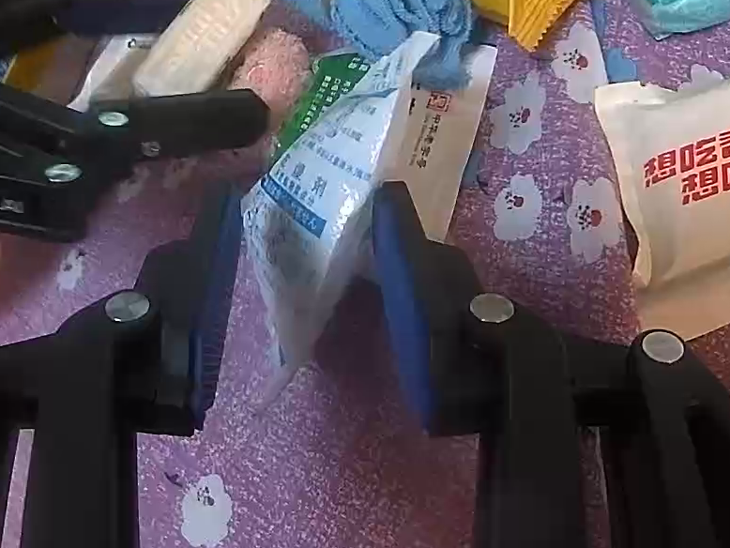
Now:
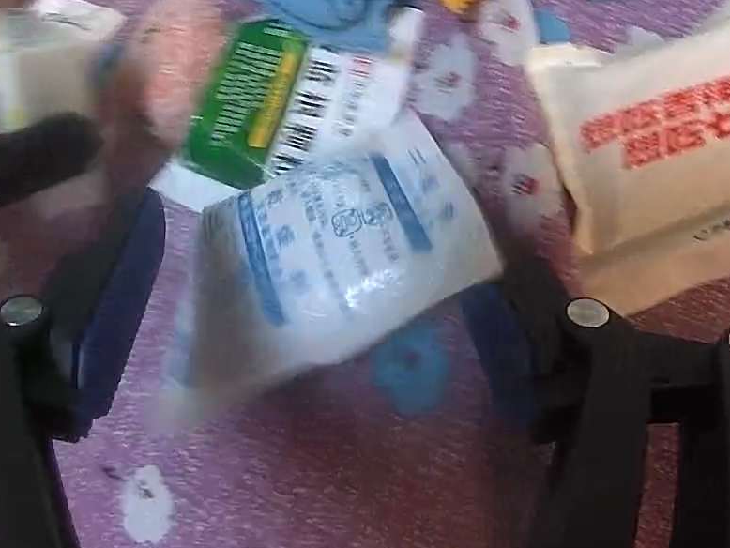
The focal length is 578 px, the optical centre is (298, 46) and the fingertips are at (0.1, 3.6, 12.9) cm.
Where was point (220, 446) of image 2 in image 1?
[284, 458]
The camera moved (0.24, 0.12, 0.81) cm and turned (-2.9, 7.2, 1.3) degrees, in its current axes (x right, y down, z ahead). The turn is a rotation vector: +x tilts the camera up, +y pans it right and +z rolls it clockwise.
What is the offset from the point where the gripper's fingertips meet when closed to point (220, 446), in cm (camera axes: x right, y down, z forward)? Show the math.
In image 1: (284, 458)
Lens distortion: too large to triangulate
Estimated depth ≈ 11.9 cm
Right of the camera ≈ -2.0 cm
Down from the camera ≈ 10.1 cm
From the fingertips = (right, down, depth) - fingertips = (-2.0, 10.1, 11.9) - (0.1, 3.6, 12.9) = (-2.1, 6.5, -1.0) cm
Would closing now pinch that exact spot? no
